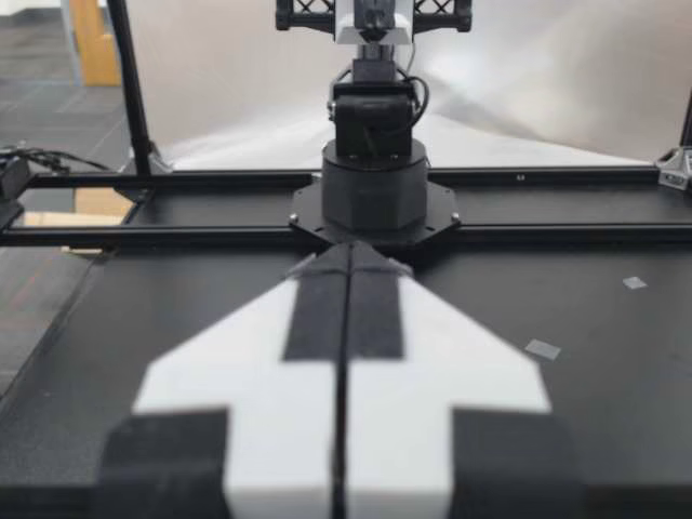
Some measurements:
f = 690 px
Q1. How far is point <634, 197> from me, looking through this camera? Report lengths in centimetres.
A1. 91.9 cm

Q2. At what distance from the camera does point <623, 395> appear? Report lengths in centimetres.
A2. 57.0 cm

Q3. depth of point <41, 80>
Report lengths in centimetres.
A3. 383.8 cm

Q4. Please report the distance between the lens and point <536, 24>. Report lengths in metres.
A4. 0.957 m

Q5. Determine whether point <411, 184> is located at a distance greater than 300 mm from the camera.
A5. yes

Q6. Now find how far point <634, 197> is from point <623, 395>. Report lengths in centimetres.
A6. 43.2 cm

